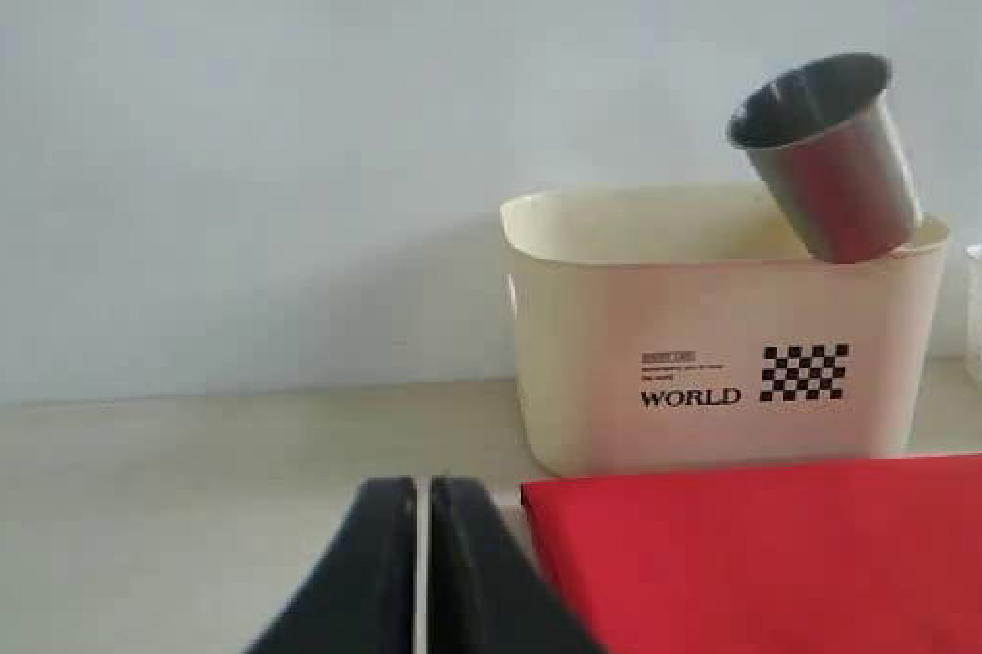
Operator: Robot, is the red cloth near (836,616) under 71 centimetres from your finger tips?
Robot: Yes
